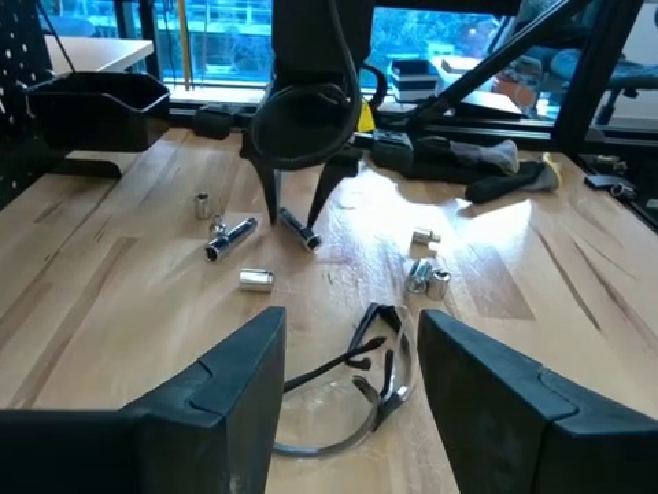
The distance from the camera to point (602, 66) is 59.6cm.
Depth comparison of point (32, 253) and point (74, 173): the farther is point (74, 173).
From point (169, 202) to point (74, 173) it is 13.1cm.
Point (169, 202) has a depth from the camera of 44.8cm.
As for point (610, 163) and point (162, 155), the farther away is point (610, 163).
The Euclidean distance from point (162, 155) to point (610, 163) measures 61.4cm.
